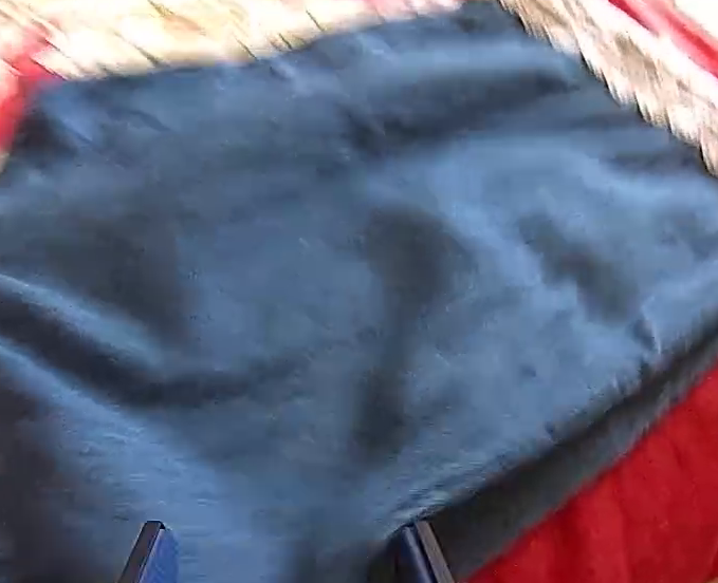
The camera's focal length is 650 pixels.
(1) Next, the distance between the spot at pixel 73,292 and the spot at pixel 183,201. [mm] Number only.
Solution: 50
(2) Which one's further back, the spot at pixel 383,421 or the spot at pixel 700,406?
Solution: spot at pixel 700,406
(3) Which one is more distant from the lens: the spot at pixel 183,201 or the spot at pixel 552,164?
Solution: spot at pixel 552,164
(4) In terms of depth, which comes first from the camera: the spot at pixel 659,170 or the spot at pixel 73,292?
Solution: spot at pixel 73,292
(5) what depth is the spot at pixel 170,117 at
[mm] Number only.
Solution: 241
